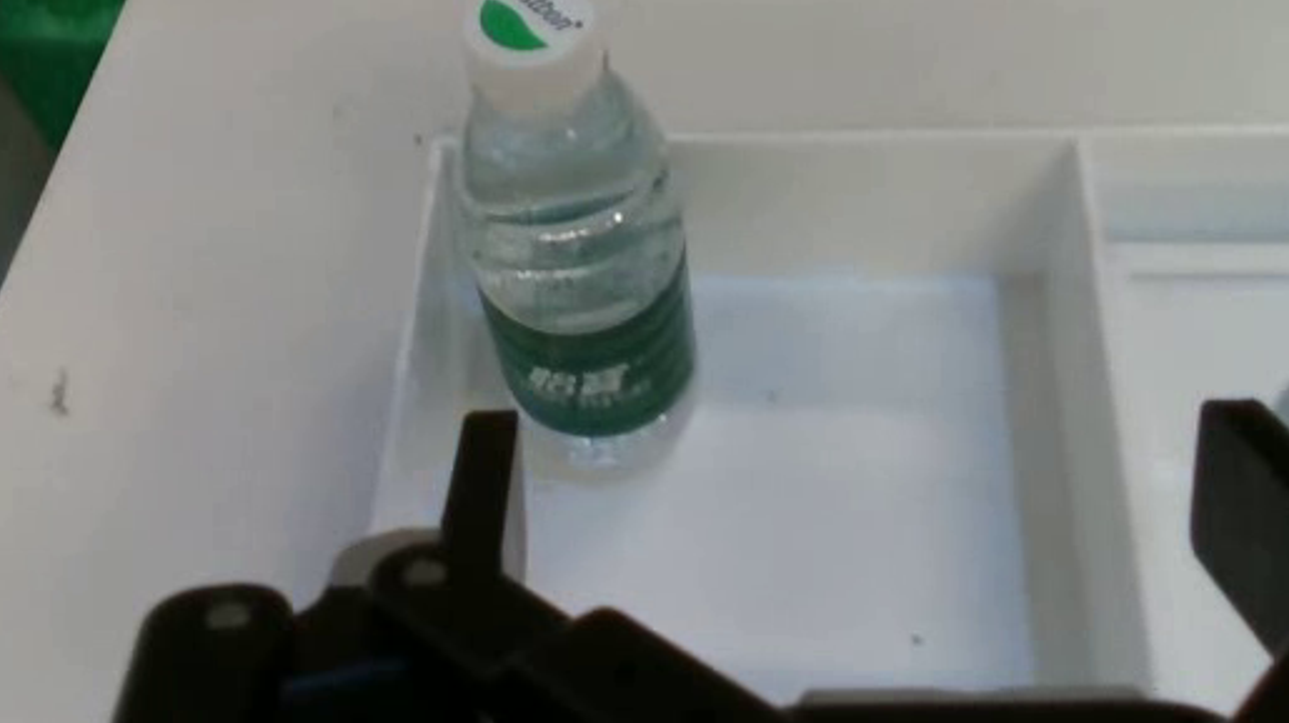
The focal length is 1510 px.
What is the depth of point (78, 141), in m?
0.598
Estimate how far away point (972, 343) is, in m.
0.494
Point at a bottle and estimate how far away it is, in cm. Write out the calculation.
Location: (564, 191)
Edge pixels: (467, 247), (673, 194)
Size in the image = sqrt((673 - 467)^2 + (247 - 194)^2) = 213 px
True size: about 5.5 cm
Depth = focal length * true size / size in the image = 1510 * 5.5 / 213 = 39.0 cm
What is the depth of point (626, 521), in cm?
47.2
